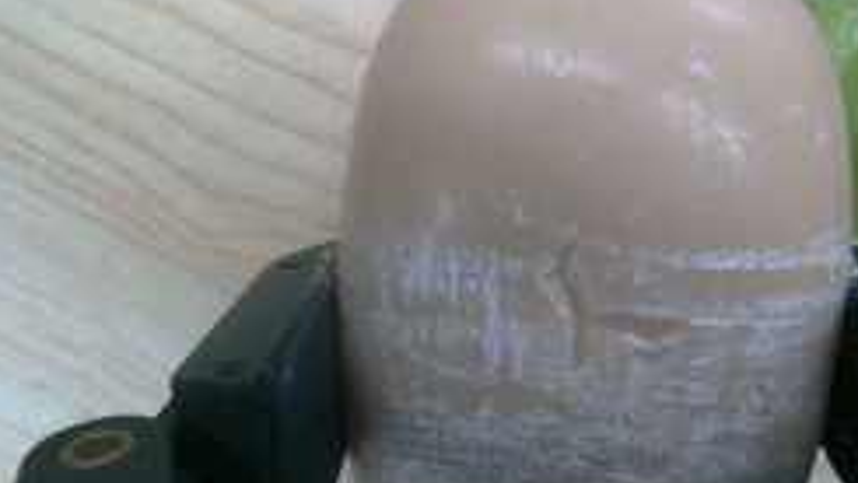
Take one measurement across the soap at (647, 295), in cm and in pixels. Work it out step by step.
Physical size ≈ 5.2 cm
Endpoints: (341, 295), (842, 295)
Apparent size = 842 - 341 = 501 px
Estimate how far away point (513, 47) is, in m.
0.07
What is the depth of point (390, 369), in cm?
7.8
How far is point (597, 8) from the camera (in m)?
0.07
